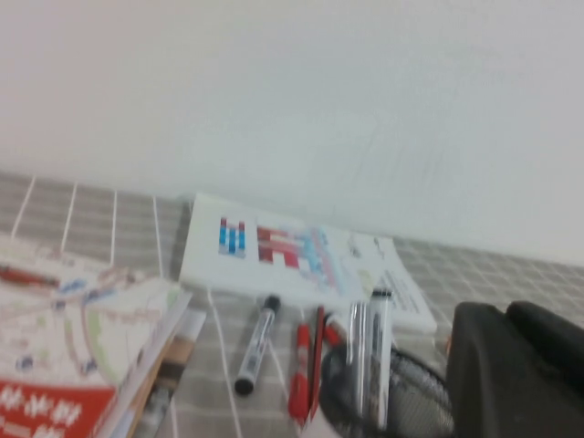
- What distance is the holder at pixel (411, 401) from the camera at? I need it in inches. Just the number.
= 13.8
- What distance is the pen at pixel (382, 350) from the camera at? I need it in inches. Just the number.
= 14.1
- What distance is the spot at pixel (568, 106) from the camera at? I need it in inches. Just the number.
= 30.9
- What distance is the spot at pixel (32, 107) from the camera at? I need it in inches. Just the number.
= 26.3
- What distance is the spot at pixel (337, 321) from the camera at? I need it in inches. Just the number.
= 22.0
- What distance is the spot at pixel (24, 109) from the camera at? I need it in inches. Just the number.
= 26.3
